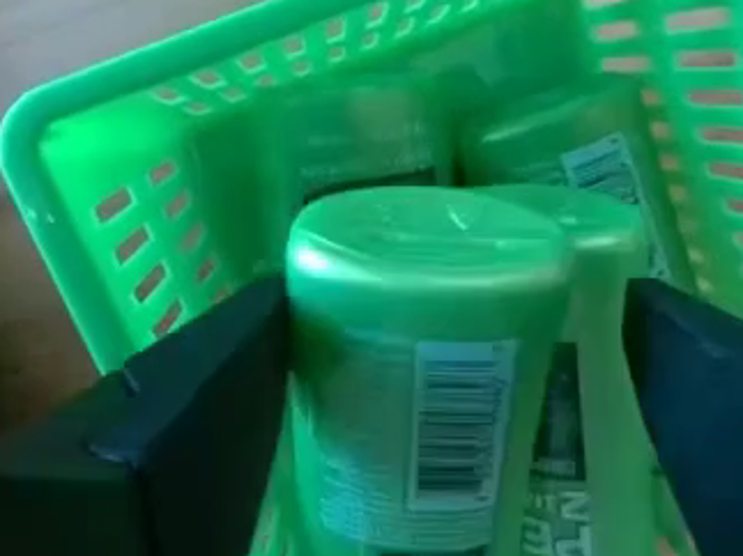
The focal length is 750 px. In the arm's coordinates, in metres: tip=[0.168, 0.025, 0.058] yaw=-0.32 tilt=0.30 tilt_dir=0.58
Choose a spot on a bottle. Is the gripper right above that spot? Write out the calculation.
Bottle: pixel (424, 267)
Going straight down, the gripper lands at: (455, 313)
Error right in the image ≈ -0.010 m
Error up in the image ≈ 0.012 m
Image right, in the arm's axes = (cos(yaw), sin(yaw)) = (cos(-0.32), sin(-0.32)) = (0.949, -0.315)
Image up, in the arm's axes = (-sin(yaw), cos(yaw)) = (0.315, 0.949)
Move = error right · image right + error up · image up = -0.010 · (0.949, -0.315) + 0.012 · (0.315, 0.949) = (-0.006, 0.015) m
Goal = tip + move = (0.168, 0.025) + (-0.006, 0.015) = (0.162, 0.040) m
Length of the move = √((-0.006)² + 0.015²) = 0.016 m
Lined up (within 0.02 m)? 0.016 < 0.02, so yes
